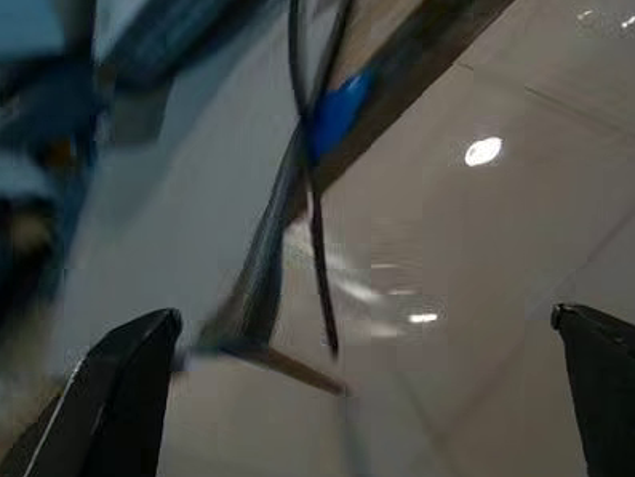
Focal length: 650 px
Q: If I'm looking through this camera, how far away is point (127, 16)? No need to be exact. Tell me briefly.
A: From the lens, point (127, 16) is about 22 cm away.
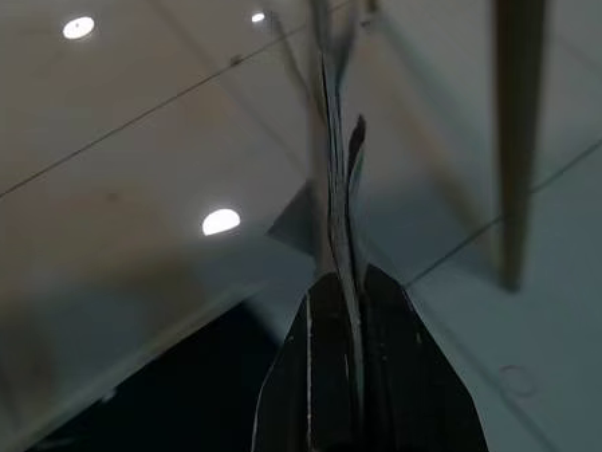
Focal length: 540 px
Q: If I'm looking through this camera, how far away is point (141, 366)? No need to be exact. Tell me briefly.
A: From the lens, point (141, 366) is about 78 cm away.
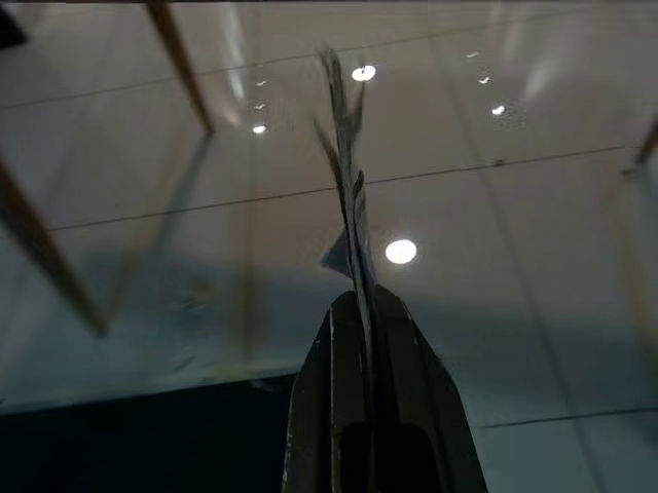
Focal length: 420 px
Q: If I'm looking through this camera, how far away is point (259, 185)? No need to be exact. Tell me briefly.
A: From the lens, point (259, 185) is about 101 cm away.
